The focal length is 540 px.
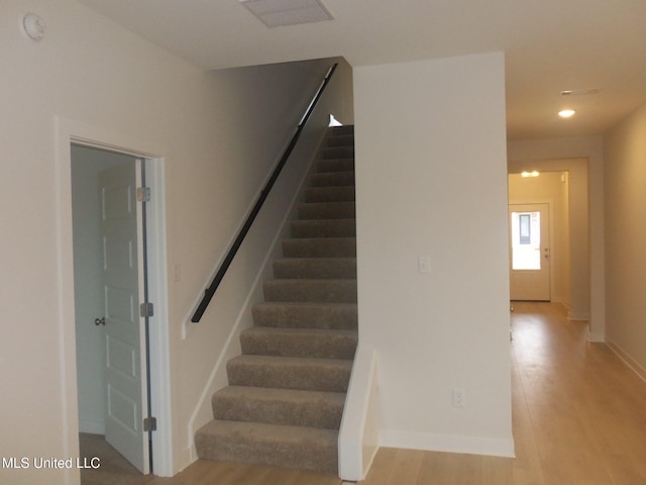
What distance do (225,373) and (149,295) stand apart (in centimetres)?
102

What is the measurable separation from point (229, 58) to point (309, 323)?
81.5 inches

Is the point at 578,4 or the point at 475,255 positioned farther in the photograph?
the point at 475,255

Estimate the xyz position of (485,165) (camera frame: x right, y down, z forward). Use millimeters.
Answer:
(1026, -489, 3426)

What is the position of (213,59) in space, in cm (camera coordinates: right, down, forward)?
(-70, -116, 344)

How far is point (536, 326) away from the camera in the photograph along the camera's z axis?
26.5 feet

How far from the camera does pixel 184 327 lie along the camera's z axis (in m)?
3.44

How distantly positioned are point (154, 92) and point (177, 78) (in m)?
0.28

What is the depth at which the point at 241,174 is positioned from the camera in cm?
428

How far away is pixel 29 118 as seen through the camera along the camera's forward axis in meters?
2.25

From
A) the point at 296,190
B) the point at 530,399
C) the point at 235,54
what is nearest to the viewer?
the point at 235,54

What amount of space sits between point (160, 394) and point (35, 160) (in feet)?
5.34

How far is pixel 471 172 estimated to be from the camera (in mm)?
3451

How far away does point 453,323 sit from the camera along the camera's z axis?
11.5 ft

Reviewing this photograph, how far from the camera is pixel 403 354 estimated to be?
11.8 ft

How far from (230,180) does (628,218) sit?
406 cm

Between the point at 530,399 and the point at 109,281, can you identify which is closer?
the point at 109,281

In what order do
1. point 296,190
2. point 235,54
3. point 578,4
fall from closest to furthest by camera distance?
point 578,4
point 235,54
point 296,190

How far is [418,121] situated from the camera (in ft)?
11.6

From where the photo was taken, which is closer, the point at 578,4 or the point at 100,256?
the point at 578,4

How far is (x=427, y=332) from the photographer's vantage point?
3.55 meters

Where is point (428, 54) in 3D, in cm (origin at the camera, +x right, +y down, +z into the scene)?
(66, -118, 338)

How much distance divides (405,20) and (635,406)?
3601mm
